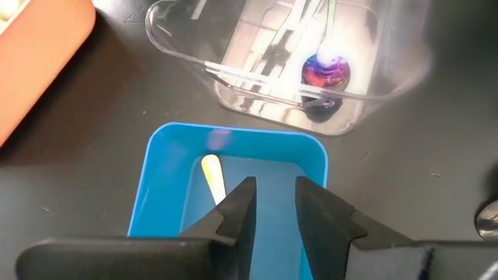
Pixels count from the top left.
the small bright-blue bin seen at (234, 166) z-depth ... 24 cm
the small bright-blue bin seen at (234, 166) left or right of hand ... Left
